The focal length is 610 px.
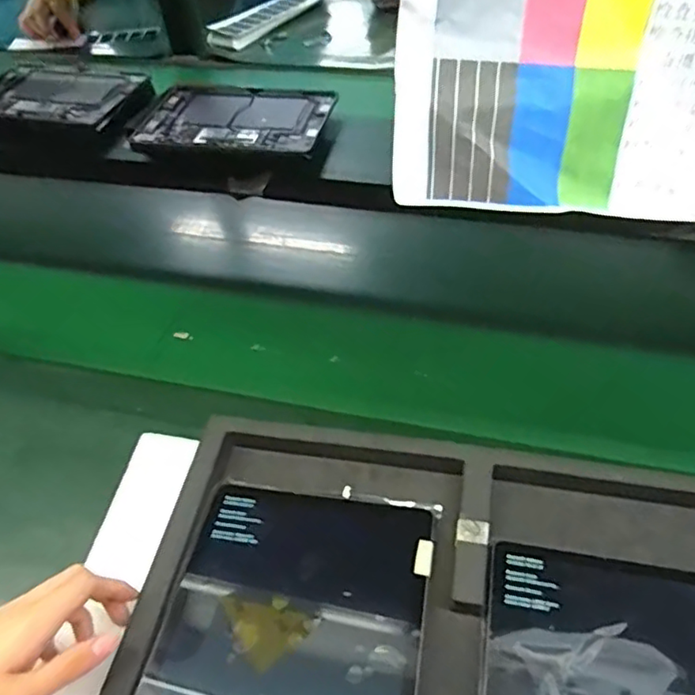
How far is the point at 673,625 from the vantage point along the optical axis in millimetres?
386

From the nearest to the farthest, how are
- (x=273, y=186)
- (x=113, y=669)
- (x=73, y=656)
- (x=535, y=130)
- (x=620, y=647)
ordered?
(x=535, y=130) < (x=73, y=656) < (x=113, y=669) < (x=620, y=647) < (x=273, y=186)

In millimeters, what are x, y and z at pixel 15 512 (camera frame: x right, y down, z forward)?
(-265, 132, 492)

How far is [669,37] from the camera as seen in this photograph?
23.5 centimetres

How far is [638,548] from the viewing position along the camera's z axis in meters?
0.427

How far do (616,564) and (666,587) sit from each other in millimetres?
33

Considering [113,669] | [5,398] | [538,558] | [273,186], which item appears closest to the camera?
[113,669]

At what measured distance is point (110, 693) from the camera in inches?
14.52

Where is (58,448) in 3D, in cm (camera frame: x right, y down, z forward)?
(-24.8, 8.7, 52.8)

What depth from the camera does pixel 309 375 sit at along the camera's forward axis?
58.0cm

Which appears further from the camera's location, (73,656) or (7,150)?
(7,150)

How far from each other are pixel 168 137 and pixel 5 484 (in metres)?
0.507

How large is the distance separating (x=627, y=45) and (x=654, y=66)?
0.048 feet

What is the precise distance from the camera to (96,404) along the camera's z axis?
1.807 ft

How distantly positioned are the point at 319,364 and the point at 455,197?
0.340 metres

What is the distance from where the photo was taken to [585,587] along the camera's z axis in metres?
0.402

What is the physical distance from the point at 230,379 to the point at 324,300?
0.450ft

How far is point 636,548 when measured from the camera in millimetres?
428

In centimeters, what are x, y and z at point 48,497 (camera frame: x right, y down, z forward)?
(-24.2, 12.1, 49.8)

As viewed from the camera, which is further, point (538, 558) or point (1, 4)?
point (1, 4)

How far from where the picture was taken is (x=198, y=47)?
1.000 m

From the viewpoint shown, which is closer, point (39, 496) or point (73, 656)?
point (73, 656)

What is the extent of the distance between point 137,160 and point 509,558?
0.706m
